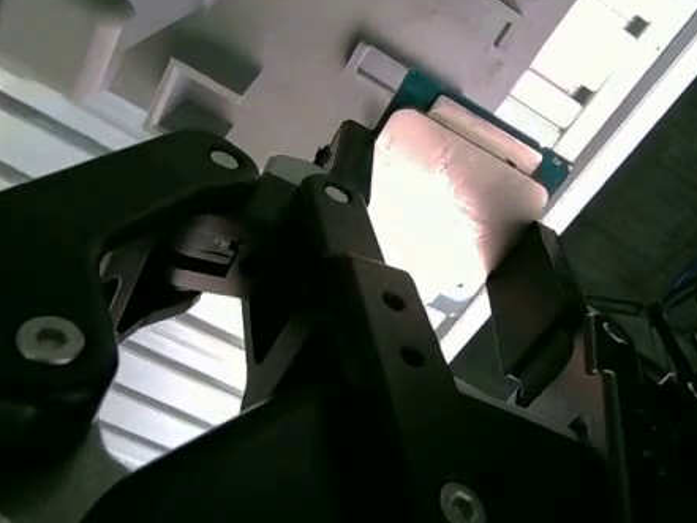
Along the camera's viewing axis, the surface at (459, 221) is 0.149 m out.
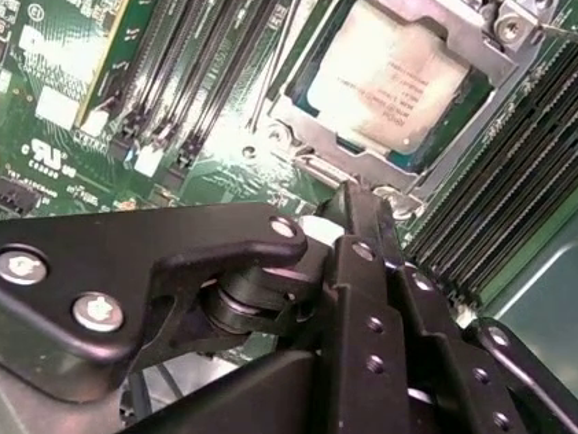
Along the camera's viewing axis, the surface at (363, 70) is 0.180 m out.
